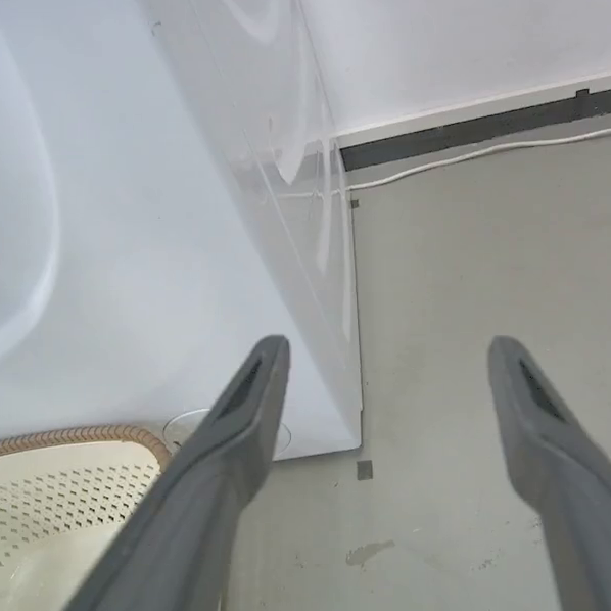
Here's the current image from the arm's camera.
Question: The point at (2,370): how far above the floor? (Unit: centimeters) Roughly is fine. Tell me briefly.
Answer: It's 24 cm up.

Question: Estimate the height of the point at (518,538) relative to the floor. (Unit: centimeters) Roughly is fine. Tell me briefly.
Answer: It's 0 cm up.

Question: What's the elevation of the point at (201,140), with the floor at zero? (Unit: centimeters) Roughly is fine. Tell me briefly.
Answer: It's 37 cm up.

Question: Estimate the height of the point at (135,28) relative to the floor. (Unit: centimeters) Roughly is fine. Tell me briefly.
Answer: Its height is 43 cm.

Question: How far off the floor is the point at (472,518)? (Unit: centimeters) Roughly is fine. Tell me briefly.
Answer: Its height is 0 cm.

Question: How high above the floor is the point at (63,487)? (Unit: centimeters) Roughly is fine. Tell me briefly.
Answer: Its height is 9 cm.

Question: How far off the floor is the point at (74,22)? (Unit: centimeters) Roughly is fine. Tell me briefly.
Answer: It's 44 cm up.

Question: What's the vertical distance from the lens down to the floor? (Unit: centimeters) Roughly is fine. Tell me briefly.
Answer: The camera is at 48 cm.

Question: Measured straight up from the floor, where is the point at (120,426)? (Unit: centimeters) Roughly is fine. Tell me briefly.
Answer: It's 15 cm up.

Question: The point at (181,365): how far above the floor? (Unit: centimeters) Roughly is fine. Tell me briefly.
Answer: Its height is 21 cm.

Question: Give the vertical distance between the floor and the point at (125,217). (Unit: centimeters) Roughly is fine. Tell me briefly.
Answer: It's 34 cm up.

